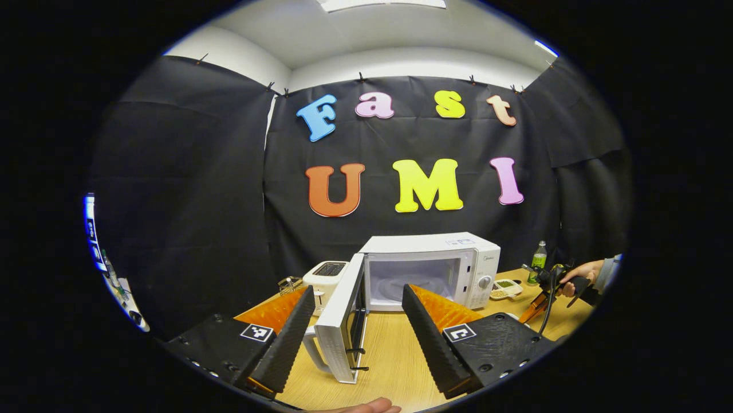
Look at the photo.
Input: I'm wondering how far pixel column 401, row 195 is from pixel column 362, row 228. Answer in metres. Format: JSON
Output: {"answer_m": 0.265}
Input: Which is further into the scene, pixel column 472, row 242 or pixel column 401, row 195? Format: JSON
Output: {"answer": "pixel column 401, row 195"}
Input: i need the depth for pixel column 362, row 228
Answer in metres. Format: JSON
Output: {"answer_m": 0.885}
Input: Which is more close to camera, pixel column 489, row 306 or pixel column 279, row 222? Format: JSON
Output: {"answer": "pixel column 489, row 306"}
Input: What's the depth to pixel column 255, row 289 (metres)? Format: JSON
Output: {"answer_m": 0.797}
